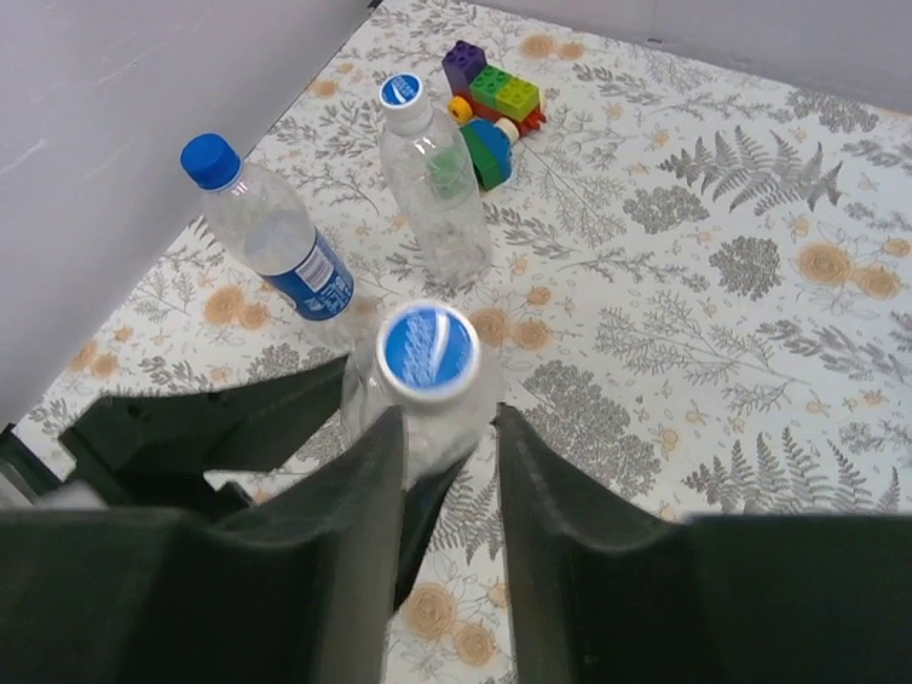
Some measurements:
**Question:** Sorting detections by x descending, would the cap at pixel (210,160) come before or after an object sitting exactly at the image centre?
**Answer:** after

**Question:** Suppose someone pokes the cap at pixel (210,160) so it slides left in the picture; does it go away from the centre or toward the centre of the frame?
**Answer:** away from the centre

